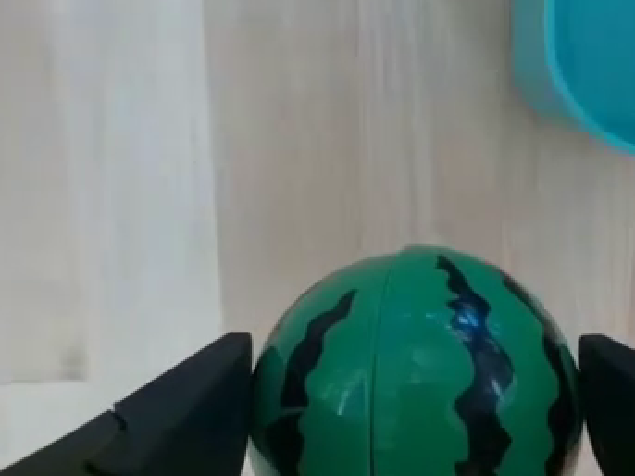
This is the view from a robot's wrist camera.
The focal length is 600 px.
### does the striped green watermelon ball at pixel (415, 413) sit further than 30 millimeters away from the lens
Yes

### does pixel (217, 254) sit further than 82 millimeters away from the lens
Yes

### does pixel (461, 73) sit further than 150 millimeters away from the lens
Yes

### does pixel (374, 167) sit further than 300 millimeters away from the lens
No

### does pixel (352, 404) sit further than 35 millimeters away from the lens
Yes

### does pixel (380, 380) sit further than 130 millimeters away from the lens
No

